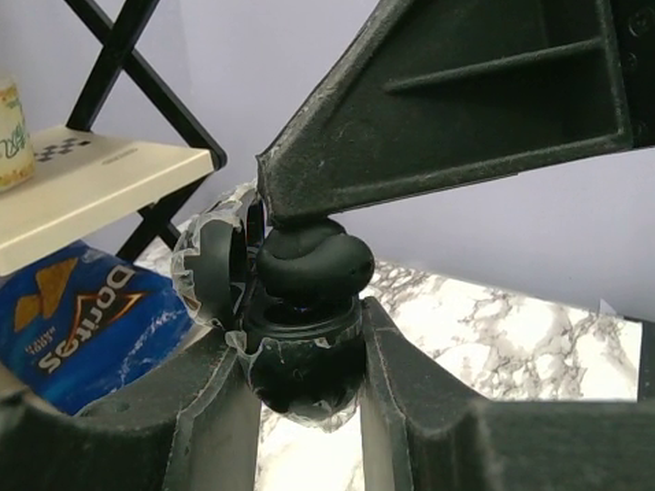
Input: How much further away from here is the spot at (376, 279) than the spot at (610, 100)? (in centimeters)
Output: ~64.1 cm
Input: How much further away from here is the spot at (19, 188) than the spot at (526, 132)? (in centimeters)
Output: ~37.8 cm
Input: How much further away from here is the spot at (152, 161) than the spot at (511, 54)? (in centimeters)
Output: ~41.6 cm
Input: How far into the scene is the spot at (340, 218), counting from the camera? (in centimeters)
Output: ~86.2 cm
